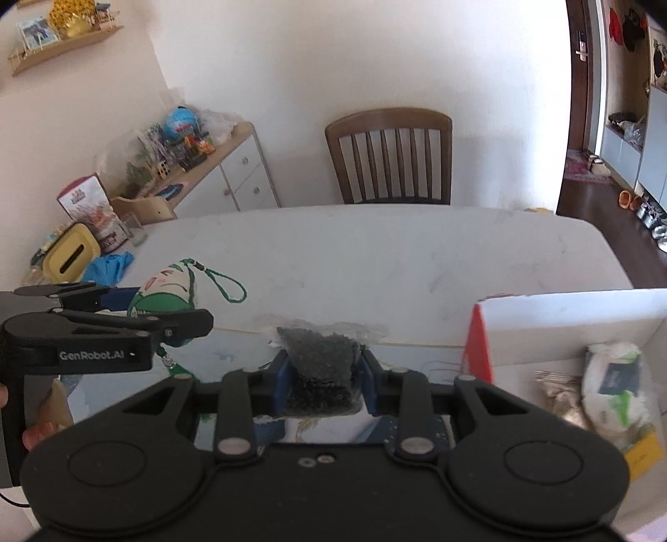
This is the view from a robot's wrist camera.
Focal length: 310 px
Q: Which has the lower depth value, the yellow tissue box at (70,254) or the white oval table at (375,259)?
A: That would be the white oval table.
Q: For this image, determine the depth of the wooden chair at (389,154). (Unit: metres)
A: Depth: 1.08 m.
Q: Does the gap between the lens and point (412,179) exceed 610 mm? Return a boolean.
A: true
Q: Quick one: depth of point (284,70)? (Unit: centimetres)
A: It's 96 cm away.
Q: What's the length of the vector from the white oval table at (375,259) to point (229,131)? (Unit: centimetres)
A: It's about 98 cm.
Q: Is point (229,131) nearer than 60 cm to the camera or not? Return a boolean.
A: false
